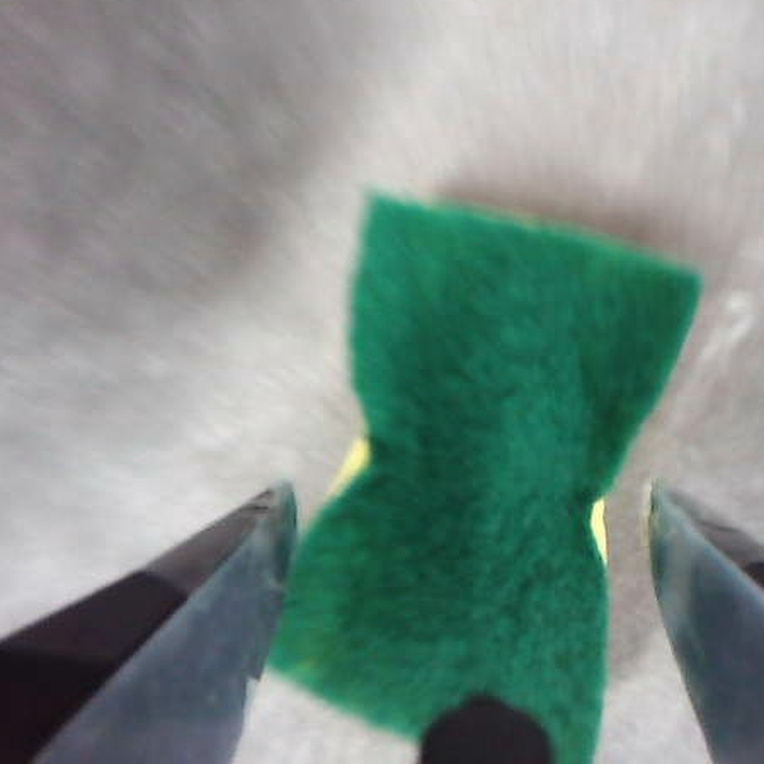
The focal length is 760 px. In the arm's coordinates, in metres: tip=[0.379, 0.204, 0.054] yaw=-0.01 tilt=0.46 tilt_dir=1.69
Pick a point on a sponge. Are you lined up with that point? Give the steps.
Sponge: pixel (518, 342)
Where the gripper would land: (475, 496)
Offset right in the image ≈ 0.008 m
Offset up in the image ≈ 0.028 m
Image right, in the arm's axes = (cos(yaw), sin(yaw)) = (cos(-0.01), sin(-0.01)) = (1.000, -0.010)
Image up, in the arm's axes = (-sin(yaw), cos(yaw)) = (0.010, 1.000)
Move = offset right · image right + offset up · image up = 0.008 · (1.000, -0.010) + 0.028 · (0.010, 1.000) = (0.008, 0.028) m
Target = tip + move = (0.379, 0.204) + (0.008, 0.028) = (0.387, 0.232) m
Length of the move = √(0.008² + 0.028²) = 0.029 m
Lined up (within 0.02 m)? 0.029 ≥ 0.02, so no
